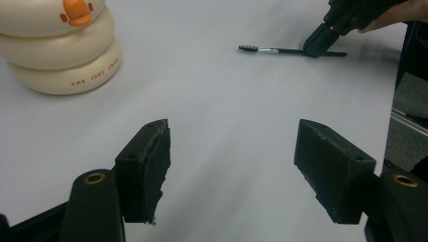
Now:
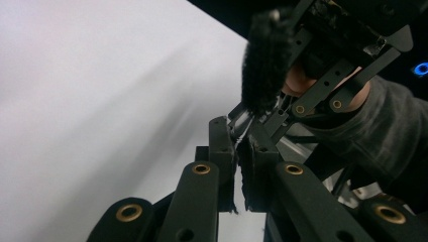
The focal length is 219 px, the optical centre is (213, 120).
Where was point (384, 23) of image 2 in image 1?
moved
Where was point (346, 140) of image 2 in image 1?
moved
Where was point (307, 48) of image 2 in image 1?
moved
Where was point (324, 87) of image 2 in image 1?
moved
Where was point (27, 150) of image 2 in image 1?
[168, 115]
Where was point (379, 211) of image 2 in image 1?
on the gripper
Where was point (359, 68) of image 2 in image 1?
moved
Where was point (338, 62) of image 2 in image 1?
moved
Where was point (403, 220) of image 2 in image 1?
on the gripper
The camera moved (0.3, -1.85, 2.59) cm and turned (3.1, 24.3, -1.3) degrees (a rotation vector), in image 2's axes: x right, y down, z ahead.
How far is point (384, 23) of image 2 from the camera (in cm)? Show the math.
Same point in image 1: it moved, so can't triangulate
Estimated depth ~ 12.3 cm
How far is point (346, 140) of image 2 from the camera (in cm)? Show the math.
Same point in image 1: it moved, so can't triangulate
Estimated depth ~ 25.6 cm
